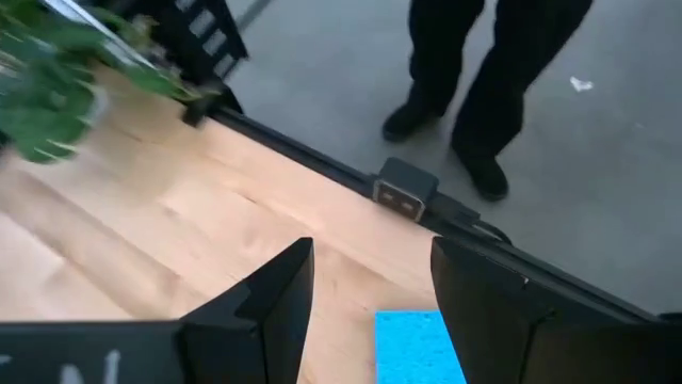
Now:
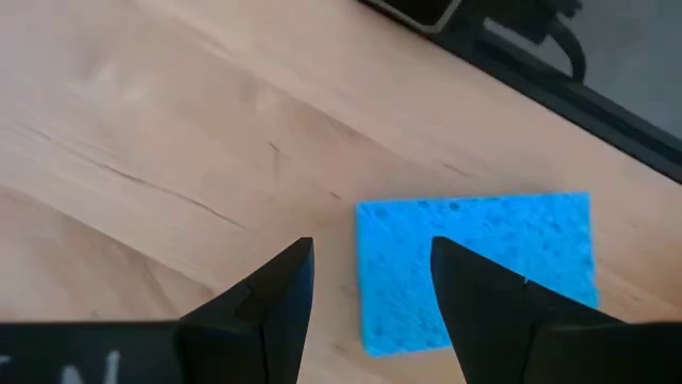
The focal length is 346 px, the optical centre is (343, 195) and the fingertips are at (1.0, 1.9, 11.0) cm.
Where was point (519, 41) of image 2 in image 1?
[464, 224]
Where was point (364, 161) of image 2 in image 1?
[380, 289]
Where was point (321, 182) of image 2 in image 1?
[357, 301]
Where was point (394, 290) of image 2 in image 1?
[393, 362]
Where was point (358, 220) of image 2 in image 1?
[375, 321]
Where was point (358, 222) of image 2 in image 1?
[375, 323]
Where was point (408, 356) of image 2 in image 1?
out of view
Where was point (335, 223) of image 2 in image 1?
[363, 324]
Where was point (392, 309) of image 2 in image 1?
[392, 372]
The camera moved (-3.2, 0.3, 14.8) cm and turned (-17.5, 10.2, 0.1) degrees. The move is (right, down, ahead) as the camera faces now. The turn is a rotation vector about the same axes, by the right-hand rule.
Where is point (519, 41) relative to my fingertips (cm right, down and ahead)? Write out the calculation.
Same point in image 1: (464, 224)
Lens distortion: small
Corrected for the turn = (464, 224) rotated by (17.5, -10.2, -0.1) degrees = (400, 118)
Shift in x = 400 − 519 = -119 px
Pixels from centre = 400 − 343 = 57 px
Depth = (focal length × move right − pixels from centre × move ahead) / shift = (346 × (-3.2) − 57 × 14.8) / (-119) = (-1107.2 − 843.6) / (-119) = -1950.8 / (-119) = 16.4 cm
Right of the camera = (x − centre x) × depth / focal length = (519 − 343) × 16.4 / 346 = 8.3 cm
Down from the camera = (y − centre y) × depth / focal length = (41 − 195) × 16.4 / 346 = -7.3 cm
From the fingertips = (right, down, depth) − fingertips = (8.3, -7.3, 16.4) − (1.0, 1.9, 11.0) = (7.3, -9.2, 5.4) cm
If I closed now, would that point be between the fingertips? no
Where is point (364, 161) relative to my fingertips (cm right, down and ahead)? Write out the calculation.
Same point in image 1: (380, 289)
Lens distortion: small
Corrected for the turn = (380, 289) rotated by (17.5, -10.2, -0.1) degrees = (318, 181)
Shift in x = 318 − 364 = -46 px
Pixels from centre = 318 − 343 = -25 px
Depth = (focal length × move right − pixels from centre × move ahead) / shift = (346 × (-3.2) − (-25) × 14.8) / (-46) = (-1107.2 − (-370)) / (-46) = -737.2 / (-46) = 16.0 cm
Right of the camera = (x − centre x) × depth / focal length = (364 − 343) × 16.0 / 346 = 1.0 cm
Down from the camera = (y − centre y) × depth / focal length = (161 − 195) × 16.0 / 346 = -1.6 cm
From the fingertips = (right, down, depth) − fingertips = (1.0, -1.6, 16.0) − (1.0, 1.9, 11.0) = (0.0, -3.5, 5.0) cm
If I closed now, would that point be between the fingertips? no
